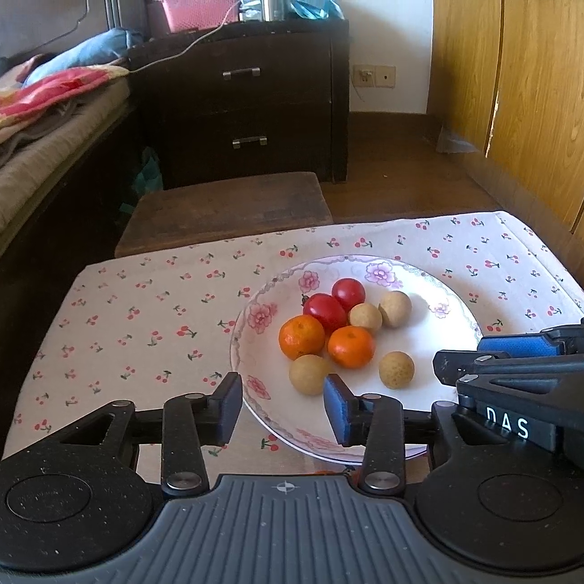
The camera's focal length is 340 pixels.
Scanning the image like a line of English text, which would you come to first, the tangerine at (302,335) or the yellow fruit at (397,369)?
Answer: The tangerine
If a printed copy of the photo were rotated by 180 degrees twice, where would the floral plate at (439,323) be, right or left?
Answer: Right
